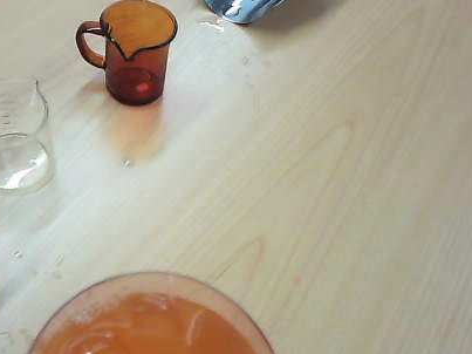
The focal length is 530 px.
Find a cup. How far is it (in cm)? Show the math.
Position in the image: (138, 28)
Edges: (106, 8), (163, 81)
Size in pixels = √((163 - 106)² + (81 - 8)²) = 93 px
Physical size ≈ 7.0 cm
Depth = focal length · physical size / size in pixels = 530 · 7.0 / 93 = 39.9 cm
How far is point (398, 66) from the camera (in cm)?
50.5
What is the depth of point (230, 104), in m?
0.46
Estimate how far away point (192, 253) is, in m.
0.38
